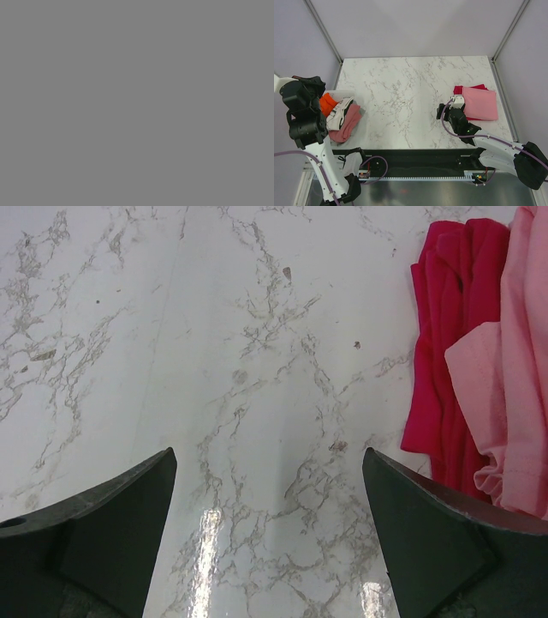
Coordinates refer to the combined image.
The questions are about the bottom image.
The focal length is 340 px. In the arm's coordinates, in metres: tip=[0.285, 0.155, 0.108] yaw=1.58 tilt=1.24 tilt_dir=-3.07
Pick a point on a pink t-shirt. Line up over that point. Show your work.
Pink t-shirt: at (514, 378)
Where the gripper would land: (293, 489)
Offset right in the image ≈ 0.121 m
Offset up in the image ≈ 0.041 m
Image right, in the arm's axes = (cos(yaw), sin(yaw)) = (cos(1.58), sin(1.58)) = (-0.009, 1.000)
Image up, in the arm's axes = (-sin(yaw), cos(yaw)) = (-1.000, -0.009)
Move = offset right · image right + offset up · image up = 0.121 · (-0.009, 1.000) + 0.041 · (-1.000, -0.009) = (-0.042, 0.121) m
Goal = tip + move = (0.285, 0.155) + (-0.042, 0.121) = (0.243, 0.276) m
Distance to move = √((-0.042)² + 0.121²) = 0.128 m
Lined up already (within 0.02 m)? 0.128 ≥ 0.02, so no
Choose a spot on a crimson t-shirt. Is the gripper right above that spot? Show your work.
Crimson t-shirt: at (435, 369)
Where the gripper would land: (293, 489)
Offset right in the image ≈ 0.102 m
Offset up in the image ≈ 0.073 m
Image right, in the arm's axes = (cos(yaw), sin(yaw)) = (cos(1.58), sin(1.58)) = (-0.009, 1.000)
Image up, in the arm's axes = (-sin(yaw), cos(yaw)) = (-1.000, -0.009)
Move = offset right · image right + offset up · image up = 0.102 · (-0.009, 1.000) + 0.073 · (-1.000, -0.009) = (-0.074, 0.101) m
Goal = tip + move = (0.285, 0.155) + (-0.074, 0.101) = (0.211, 0.256) m
Distance to move = √((-0.074)² + 0.101²) = 0.125 m
Lined up (within 0.02 m)? 0.125 ≥ 0.02, so no
